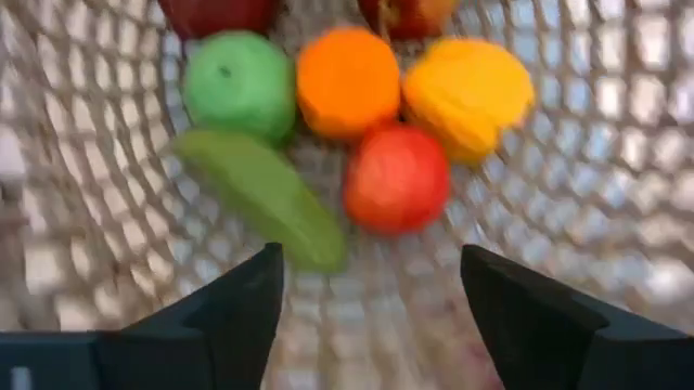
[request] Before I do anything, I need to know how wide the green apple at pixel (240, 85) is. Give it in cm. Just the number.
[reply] 7.1
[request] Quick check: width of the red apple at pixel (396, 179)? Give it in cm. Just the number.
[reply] 6.4
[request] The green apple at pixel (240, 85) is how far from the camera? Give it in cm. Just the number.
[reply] 21.8
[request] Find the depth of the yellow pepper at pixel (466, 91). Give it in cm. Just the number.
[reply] 21.9
